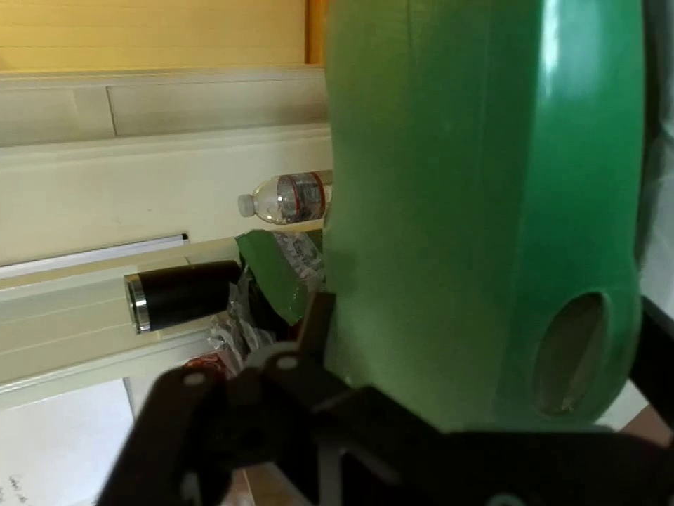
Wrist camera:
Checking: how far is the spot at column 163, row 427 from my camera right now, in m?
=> Its depth is about 0.096 m.
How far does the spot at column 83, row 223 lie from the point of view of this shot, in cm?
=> Maybe 182.9 cm.
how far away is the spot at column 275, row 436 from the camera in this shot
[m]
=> Estimated at 0.118 m.
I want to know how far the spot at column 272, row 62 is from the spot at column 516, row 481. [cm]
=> 313.8 cm or so.
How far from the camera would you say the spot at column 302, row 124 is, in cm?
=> Roughly 210.8 cm.
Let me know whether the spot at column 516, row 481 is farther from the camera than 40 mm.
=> yep
